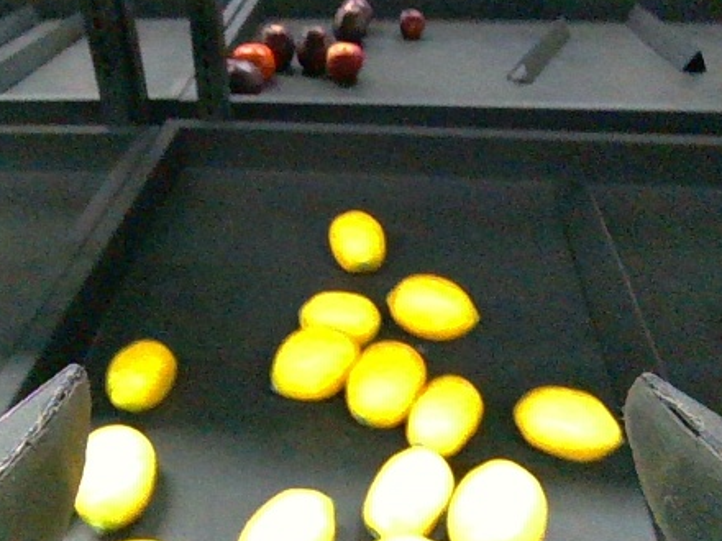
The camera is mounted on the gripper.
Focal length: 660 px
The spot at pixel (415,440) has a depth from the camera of 57 centimetres.
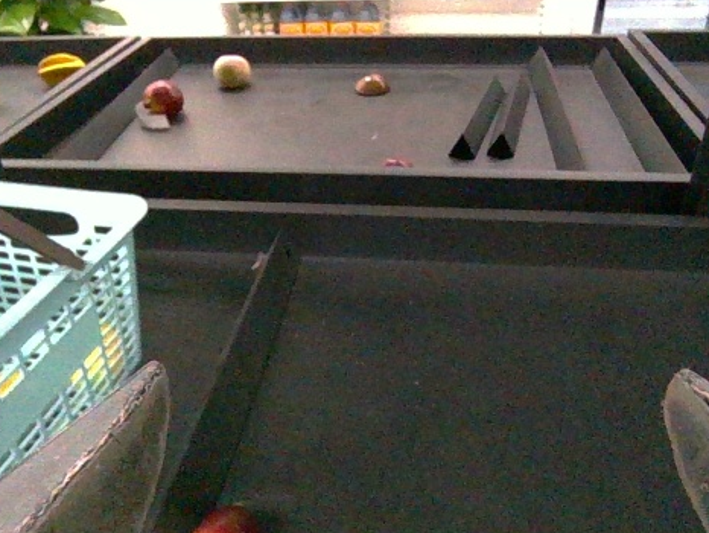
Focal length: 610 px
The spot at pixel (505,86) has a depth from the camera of 135 centimetres.
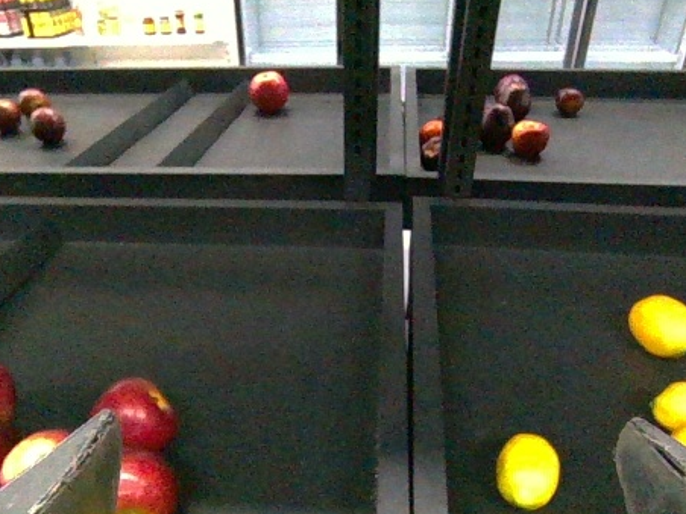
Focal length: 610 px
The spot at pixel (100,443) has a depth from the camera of 9 centimetres.
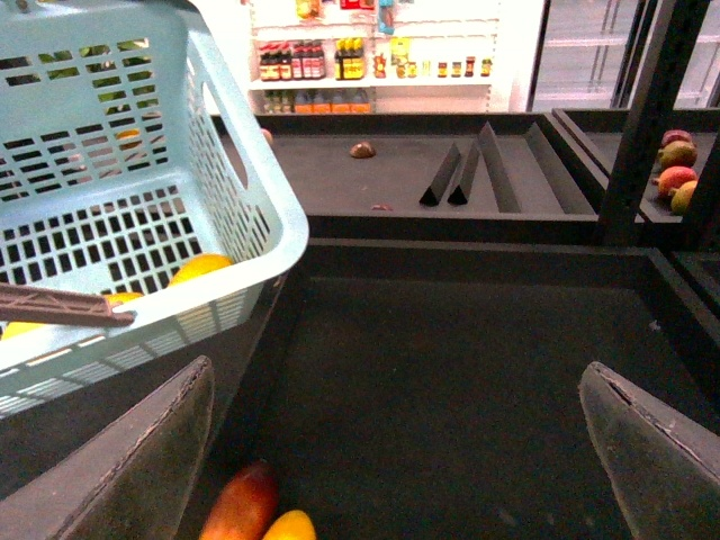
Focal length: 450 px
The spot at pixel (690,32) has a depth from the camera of 60 centimetres.
